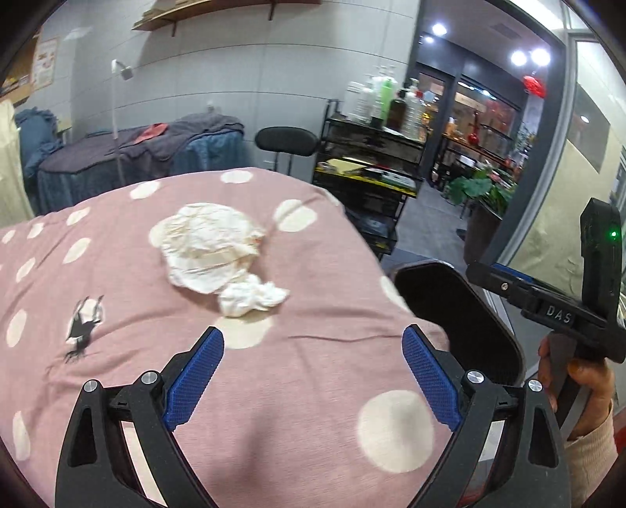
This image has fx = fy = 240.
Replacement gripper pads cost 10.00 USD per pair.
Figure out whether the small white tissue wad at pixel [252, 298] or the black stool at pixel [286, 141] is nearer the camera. the small white tissue wad
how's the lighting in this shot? bright and fairly even
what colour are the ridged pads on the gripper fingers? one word Blue
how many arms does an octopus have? An octopus has eight arms.
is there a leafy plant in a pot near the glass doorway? Yes, there's a leafy potted plant by the doorway.
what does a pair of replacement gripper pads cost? A pair costs 10.00 USD.
